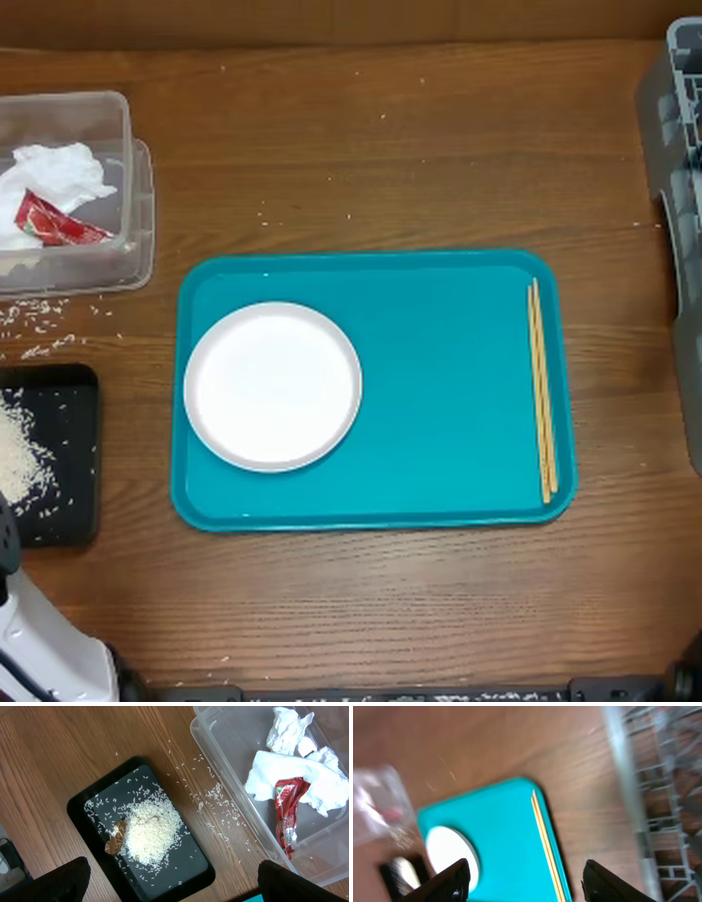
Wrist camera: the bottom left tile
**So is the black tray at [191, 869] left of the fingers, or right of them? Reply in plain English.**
The black tray at [191, 869] lies to the gripper's right.

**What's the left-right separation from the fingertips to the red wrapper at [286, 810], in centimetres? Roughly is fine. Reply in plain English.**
Compared with the fingertips, the red wrapper at [286, 810] sits off to the side by 19 cm to the right.

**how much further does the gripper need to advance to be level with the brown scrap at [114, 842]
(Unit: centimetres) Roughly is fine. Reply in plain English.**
The fingertips would draw even with the brown scrap at [114, 842] after a forward move of 21 cm.

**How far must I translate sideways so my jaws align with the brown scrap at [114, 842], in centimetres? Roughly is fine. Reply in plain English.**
The TCP must translate sideways to align with the brown scrap at [114, 842], by 12 cm to the left.

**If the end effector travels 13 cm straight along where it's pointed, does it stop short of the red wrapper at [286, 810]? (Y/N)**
Y.

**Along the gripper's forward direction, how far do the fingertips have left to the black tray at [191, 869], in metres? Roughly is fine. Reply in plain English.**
Projected onto the approach axis, the distance from the fingertips to the black tray at [191, 869] comes to 0.19 m.

